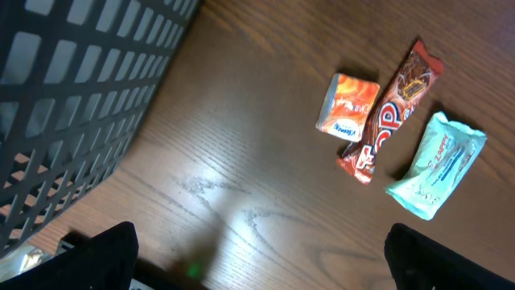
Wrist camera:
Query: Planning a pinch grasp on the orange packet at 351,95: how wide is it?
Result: About 5.5 centimeters across.
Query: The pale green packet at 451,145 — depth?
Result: Approximately 30.8 centimeters.
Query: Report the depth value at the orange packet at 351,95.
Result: 30.9 centimeters.
